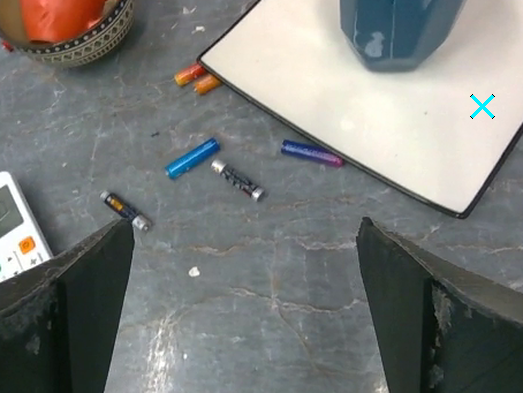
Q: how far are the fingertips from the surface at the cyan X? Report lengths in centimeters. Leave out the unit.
22.7
